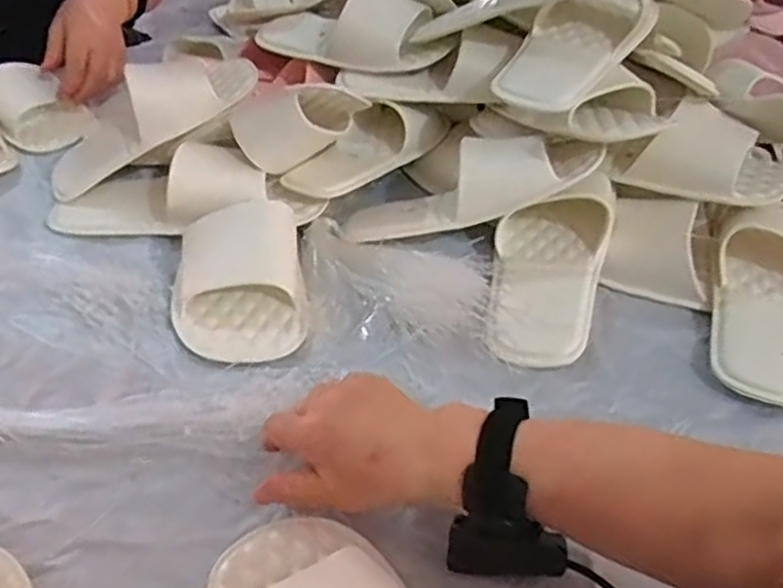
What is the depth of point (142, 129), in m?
0.68
